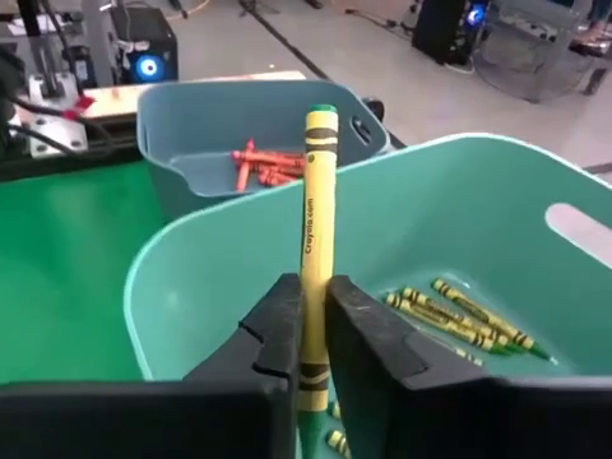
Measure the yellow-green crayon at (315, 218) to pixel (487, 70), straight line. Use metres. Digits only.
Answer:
3.428
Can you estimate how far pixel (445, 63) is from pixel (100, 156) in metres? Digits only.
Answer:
3.213
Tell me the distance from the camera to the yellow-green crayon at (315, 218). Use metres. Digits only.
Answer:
0.102
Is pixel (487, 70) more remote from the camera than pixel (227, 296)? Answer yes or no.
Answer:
Yes.
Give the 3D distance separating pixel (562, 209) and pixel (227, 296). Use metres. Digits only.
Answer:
0.230
